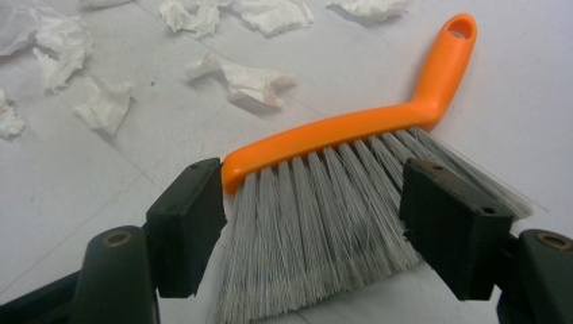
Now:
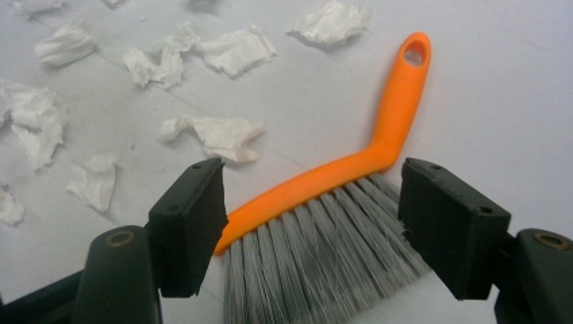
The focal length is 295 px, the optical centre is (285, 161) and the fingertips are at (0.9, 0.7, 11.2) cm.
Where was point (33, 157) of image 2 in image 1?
[46, 77]
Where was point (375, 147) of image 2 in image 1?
[415, 104]
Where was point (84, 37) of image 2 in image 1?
out of view
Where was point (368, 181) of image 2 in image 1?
[408, 134]
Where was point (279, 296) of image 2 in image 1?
[296, 237]
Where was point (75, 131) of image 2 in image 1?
[96, 63]
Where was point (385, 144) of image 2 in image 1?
[428, 102]
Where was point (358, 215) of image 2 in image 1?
[397, 167]
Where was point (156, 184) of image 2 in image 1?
[170, 119]
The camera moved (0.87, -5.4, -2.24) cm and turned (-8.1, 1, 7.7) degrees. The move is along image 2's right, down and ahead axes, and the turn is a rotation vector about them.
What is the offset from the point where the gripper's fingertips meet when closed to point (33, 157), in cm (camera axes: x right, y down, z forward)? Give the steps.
Match in image 1: (46, 77)
Lens distortion: small
Corrected for the turn = (46, 77) rotated by (8.1, -1, -7.7) degrees = (14, 64)
Disparity in y = 64 - 157 = -93 px
Pixels from centre = 64 - 161 = -97 px
Depth = (focal length × move down - pixels from centre × move ahead) / disparity = (295 × (-5.4) - (-97) × (-2.24)) / (-93) = (-1593 - 217.28) / (-93) = -1810.28 / (-93) = 19.5 cm
Right of the camera ≈ -16.9 cm
Down from the camera ≈ -0.3 cm
From the fingertips = (right, down, depth) - fingertips = (-16.9, -0.3, 19.5) - (0.9, 0.7, 11.2) = (-17.8, -1.0, 8.3) cm
Between the fingers? no
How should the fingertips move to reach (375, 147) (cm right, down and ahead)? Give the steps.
Match in image 1: (415, 104)
Lens distortion: small
Corrected for the turn = (415, 104) rotated by (8.1, -1, -7.7) degrees = (402, 42)
Disparity in y = 42 - 147 = -105 px
Pixels from centre = 42 - 161 = -119 px
Depth = (focal length × move down - pixels from centre × move ahead) / disparity = (295 × (-5.4) - (-119) × (-2.24)) / (-105) = (-1593 - 266.56) / (-105) = -1859.56 / (-105) = 17.7 cm
Right of the camera = (x - centre x) × depth / focal length = (375 - 285) × 17.7 / 295 = 5.4 cm
Down from the camera = (y - centre y) × depth / focal length = (147 - 161) × 17.7 / 295 = -0.8 cm
From the fingertips = (right, down, depth) - fingertips = (5.4, -0.8, 17.7) - (0.9, 0.7, 11.2) = (4.5, -1.5, 6.5) cm
Between the fingers? no
